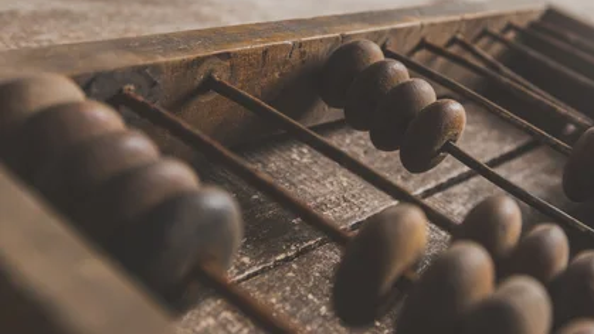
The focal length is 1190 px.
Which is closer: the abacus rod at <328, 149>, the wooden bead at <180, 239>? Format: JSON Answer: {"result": "wooden bead"}
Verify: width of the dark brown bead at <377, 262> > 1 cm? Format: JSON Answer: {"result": true}
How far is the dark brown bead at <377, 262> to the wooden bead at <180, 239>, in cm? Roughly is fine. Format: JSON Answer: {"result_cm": 4}
